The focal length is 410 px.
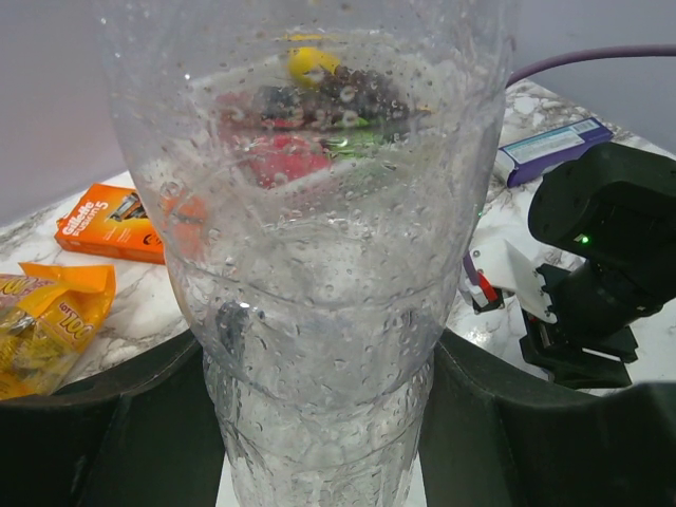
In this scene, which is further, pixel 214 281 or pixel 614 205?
pixel 614 205

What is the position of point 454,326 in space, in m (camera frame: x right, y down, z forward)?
(0.129, 0.077, 0.468)

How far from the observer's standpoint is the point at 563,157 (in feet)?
1.97

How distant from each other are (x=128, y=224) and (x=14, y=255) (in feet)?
0.50

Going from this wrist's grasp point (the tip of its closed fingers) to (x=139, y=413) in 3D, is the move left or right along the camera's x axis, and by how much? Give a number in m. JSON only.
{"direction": "left", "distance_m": 0.030}

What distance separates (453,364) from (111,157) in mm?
642

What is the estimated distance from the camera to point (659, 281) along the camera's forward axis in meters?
0.28

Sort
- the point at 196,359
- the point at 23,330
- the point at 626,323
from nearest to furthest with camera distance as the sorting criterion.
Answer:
the point at 196,359 → the point at 626,323 → the point at 23,330

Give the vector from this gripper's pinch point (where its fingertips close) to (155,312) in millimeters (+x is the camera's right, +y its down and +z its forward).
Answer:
(-208, 43, 329)

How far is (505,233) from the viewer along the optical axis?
54.8cm

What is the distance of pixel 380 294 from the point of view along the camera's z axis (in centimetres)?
6.3

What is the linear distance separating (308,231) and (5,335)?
416 mm

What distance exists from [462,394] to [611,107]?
83.9cm

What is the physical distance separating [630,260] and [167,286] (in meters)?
0.46

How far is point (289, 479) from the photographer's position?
72 millimetres

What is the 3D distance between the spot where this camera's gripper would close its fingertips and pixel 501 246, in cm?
22.7

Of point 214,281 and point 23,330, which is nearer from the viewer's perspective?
point 214,281

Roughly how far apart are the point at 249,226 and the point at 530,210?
0.922 feet

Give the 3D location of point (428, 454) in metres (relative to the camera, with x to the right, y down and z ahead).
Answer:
(0.024, 0.055, 0.115)

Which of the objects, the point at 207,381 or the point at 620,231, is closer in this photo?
the point at 207,381

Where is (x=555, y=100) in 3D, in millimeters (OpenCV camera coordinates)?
(380, -280, 728)

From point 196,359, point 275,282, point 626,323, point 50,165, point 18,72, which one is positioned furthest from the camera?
point 50,165

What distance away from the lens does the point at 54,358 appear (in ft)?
1.29

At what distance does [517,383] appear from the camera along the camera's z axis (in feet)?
0.25

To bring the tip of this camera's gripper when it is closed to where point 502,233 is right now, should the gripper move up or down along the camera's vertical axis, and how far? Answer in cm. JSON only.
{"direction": "up", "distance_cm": 5.1}

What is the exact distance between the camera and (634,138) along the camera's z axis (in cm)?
67.6

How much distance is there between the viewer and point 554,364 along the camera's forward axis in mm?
326
